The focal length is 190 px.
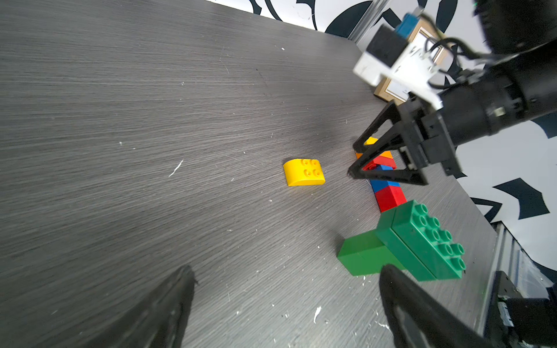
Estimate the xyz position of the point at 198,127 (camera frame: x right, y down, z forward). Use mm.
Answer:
(-109, -48, 250)

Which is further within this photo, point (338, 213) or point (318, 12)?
point (318, 12)

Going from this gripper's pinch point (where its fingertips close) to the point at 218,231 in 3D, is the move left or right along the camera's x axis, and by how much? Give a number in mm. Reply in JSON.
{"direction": "left", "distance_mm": 67}

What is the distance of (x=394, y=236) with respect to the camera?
0.18 meters

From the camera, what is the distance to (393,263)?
0.20 meters

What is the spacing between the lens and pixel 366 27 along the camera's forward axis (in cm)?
73.9

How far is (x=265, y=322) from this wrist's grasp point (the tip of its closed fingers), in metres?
0.12

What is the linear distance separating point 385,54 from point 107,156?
0.923 feet

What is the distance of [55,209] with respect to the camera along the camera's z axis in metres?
0.15

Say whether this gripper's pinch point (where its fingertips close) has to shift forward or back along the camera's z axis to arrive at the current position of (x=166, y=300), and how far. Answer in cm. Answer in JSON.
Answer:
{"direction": "back", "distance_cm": 2.0}

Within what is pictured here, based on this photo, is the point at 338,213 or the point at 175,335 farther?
the point at 338,213

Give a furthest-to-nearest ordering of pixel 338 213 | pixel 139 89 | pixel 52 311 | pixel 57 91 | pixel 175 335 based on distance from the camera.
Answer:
pixel 338 213
pixel 139 89
pixel 57 91
pixel 52 311
pixel 175 335

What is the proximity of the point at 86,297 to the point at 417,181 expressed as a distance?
11.69 inches

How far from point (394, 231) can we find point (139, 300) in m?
0.22

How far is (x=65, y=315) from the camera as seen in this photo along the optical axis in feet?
0.43

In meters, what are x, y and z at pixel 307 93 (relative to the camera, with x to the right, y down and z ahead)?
(0.049, -0.145, 0.410)

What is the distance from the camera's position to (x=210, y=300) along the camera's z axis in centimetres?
17.2

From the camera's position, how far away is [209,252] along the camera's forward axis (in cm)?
18.9

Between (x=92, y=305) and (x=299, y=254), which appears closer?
(x=92, y=305)

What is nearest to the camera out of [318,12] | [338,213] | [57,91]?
[57,91]

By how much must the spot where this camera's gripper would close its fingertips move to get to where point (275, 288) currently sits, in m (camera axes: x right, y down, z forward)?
(-0.008, 0.067, 0.106)

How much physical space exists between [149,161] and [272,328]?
198 millimetres

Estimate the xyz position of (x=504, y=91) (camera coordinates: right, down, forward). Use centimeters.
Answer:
(19.1, -6.2, 16.8)

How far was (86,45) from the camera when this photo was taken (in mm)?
233

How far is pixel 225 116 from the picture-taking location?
27.9 centimetres

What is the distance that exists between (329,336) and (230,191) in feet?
0.59

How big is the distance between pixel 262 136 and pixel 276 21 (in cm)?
38.4
